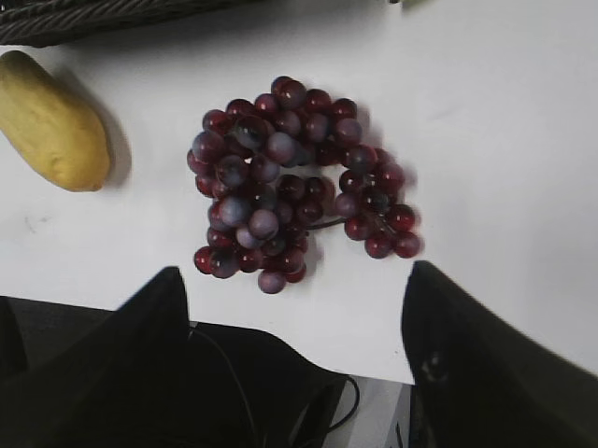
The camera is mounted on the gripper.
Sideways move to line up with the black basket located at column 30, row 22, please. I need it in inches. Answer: Estimate: 5.6 inches left.
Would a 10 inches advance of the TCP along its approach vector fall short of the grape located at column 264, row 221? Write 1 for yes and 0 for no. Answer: 0
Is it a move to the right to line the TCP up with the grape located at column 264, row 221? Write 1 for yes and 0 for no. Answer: 0
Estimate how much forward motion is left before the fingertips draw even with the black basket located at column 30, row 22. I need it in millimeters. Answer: Roughly 179 millimeters ahead of the tips.
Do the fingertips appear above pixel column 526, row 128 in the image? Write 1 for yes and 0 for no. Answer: 0.
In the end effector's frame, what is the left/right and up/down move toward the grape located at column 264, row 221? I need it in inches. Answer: It's 0.6 inches left and 1.7 inches down.
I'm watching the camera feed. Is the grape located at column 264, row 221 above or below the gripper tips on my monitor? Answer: In the picture, the grape located at column 264, row 221 is above the gripper tips.
